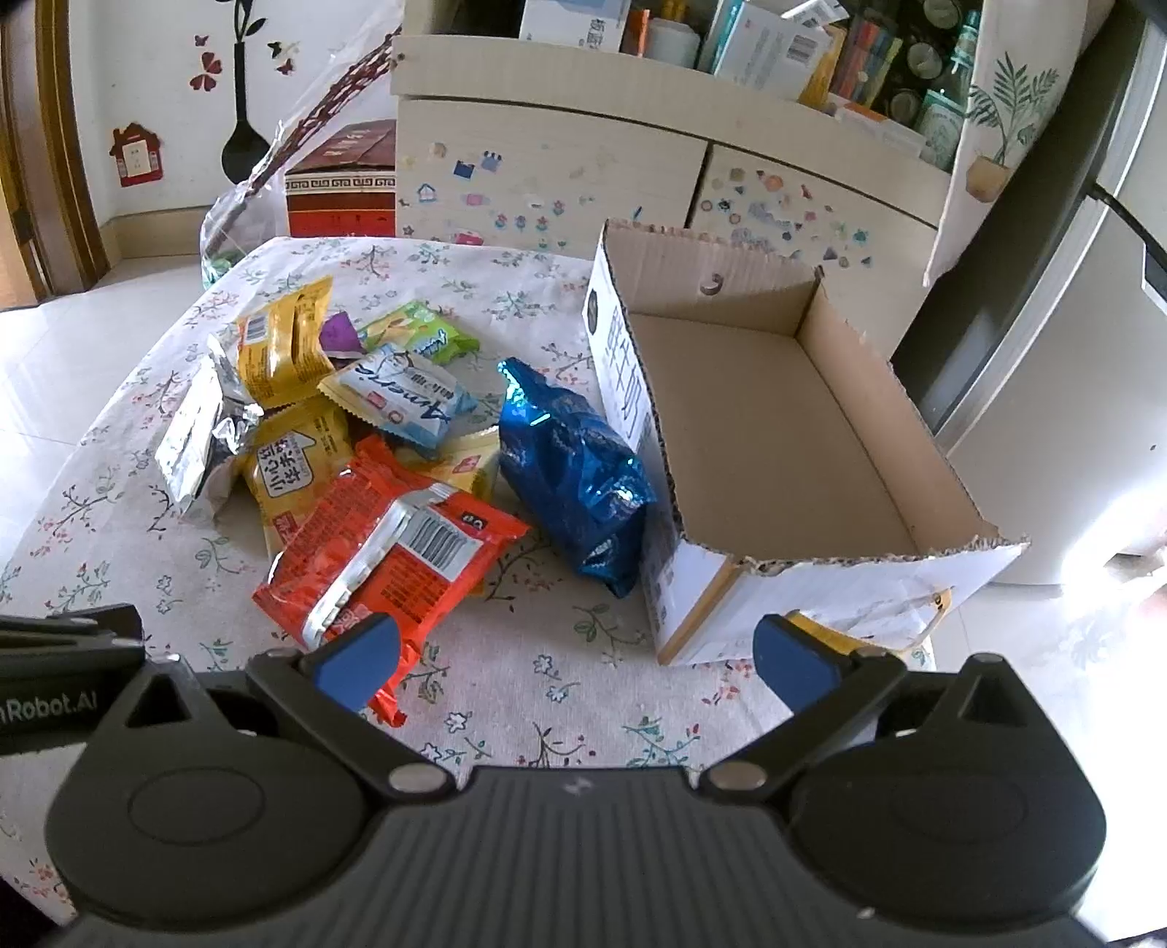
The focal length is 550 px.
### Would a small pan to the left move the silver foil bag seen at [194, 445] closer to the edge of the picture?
no

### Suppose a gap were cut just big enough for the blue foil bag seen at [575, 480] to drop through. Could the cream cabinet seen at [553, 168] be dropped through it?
no

